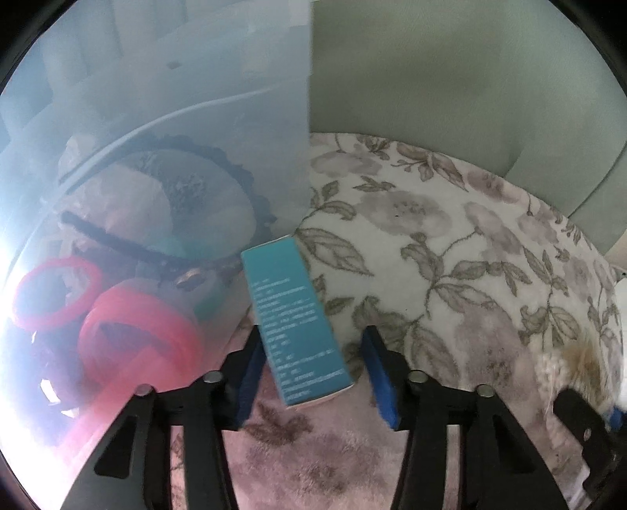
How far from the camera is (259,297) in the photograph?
98 millimetres

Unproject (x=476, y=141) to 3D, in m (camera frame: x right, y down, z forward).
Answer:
(0.131, -0.100, 0.139)

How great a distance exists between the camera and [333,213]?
0.164 m

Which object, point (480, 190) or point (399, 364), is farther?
point (480, 190)

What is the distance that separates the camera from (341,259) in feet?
0.460

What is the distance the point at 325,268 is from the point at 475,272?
0.322ft

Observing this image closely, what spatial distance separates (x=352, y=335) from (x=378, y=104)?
0.168 metres

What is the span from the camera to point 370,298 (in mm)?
126

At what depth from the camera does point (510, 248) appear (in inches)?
5.28

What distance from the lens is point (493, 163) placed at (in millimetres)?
145

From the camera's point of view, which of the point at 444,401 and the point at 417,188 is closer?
the point at 444,401

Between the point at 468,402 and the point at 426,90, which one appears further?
the point at 426,90

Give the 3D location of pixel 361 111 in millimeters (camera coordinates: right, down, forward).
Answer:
(40, -125, 162)

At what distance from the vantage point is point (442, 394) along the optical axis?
6.4 centimetres

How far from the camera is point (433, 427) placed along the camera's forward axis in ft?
0.167

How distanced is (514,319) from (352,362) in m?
0.107

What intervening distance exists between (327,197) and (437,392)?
0.147 m
